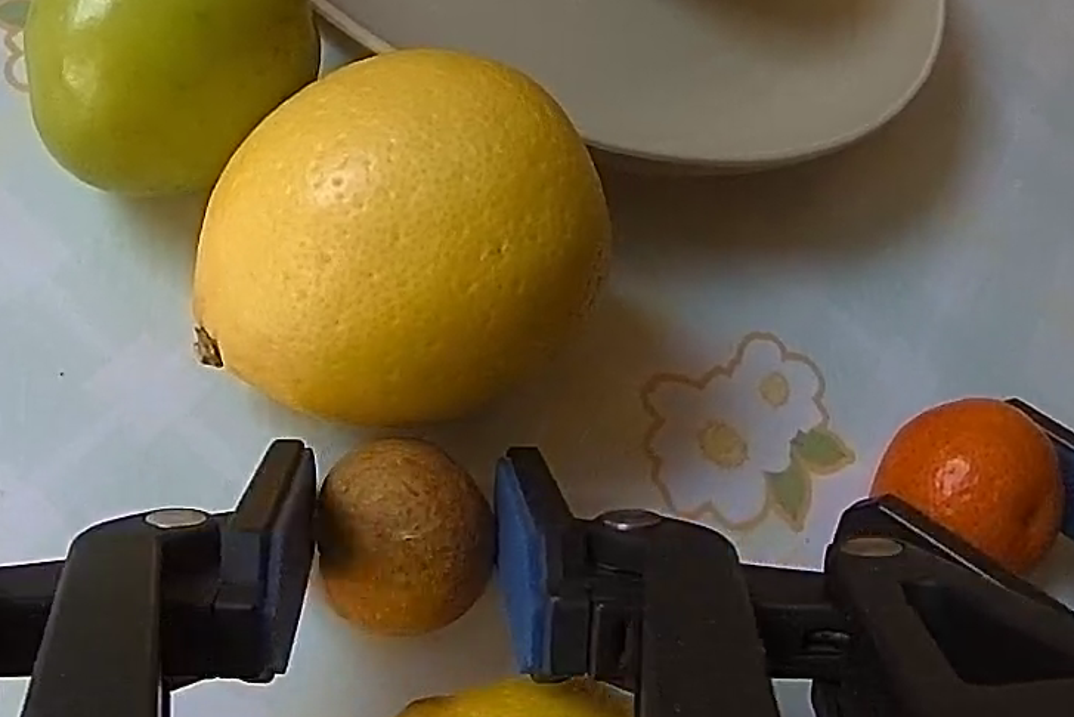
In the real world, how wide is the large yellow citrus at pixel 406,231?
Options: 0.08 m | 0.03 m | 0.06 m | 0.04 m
0.06 m
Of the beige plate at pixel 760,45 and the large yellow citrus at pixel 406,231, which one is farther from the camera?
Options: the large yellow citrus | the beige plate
the beige plate
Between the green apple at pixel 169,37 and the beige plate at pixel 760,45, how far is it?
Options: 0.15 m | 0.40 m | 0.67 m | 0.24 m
0.15 m
